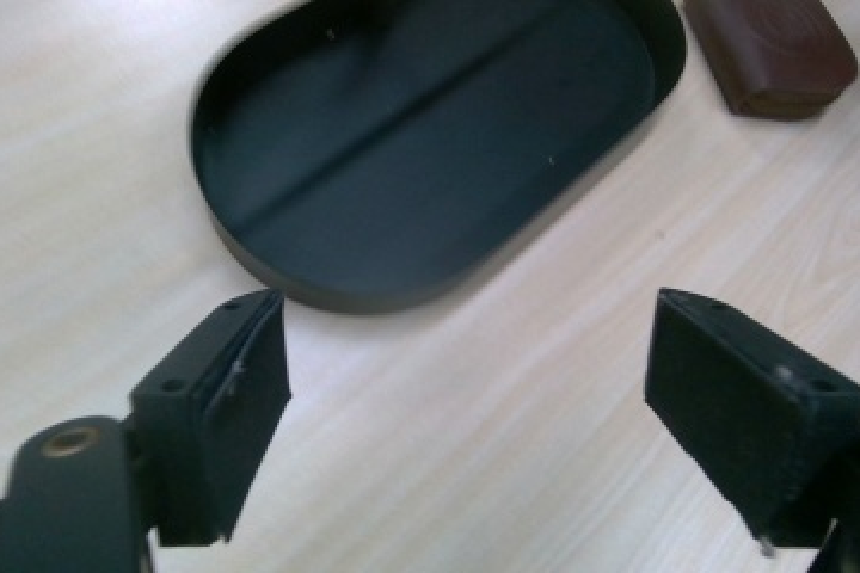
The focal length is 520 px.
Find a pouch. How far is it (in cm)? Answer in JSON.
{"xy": [772, 48], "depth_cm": 31.2}
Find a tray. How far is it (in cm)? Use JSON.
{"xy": [435, 132], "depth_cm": 27.6}
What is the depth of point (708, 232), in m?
0.287
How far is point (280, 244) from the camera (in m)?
0.238
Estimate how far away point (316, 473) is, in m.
0.206
